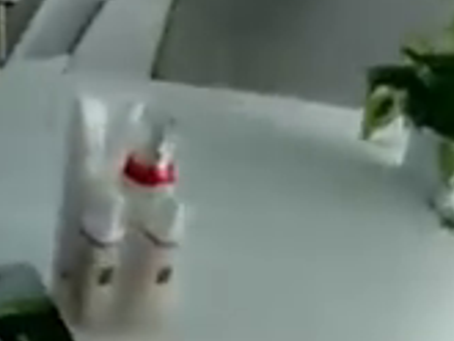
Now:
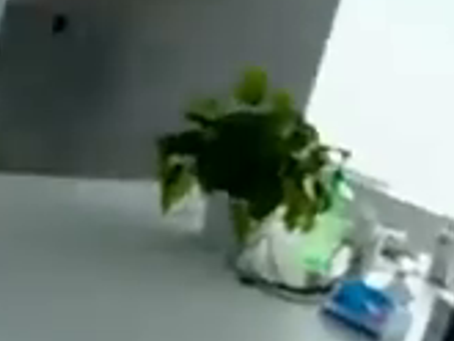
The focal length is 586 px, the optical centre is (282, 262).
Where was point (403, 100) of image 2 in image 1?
out of view
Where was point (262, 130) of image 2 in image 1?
out of view
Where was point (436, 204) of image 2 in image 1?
out of view
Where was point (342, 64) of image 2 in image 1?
out of view
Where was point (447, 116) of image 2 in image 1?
out of view
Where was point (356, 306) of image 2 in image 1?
out of view
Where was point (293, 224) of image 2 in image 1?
out of view
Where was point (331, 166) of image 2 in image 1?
out of view
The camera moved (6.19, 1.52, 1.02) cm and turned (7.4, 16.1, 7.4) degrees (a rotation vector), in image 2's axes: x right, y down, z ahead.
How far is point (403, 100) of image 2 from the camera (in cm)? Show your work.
Match in image 1: out of view, so can't triangulate
Depth by eye ~ 253.1 cm
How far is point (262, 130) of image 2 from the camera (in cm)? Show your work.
Match in image 1: out of view, so can't triangulate
Depth by eye ~ 115.2 cm
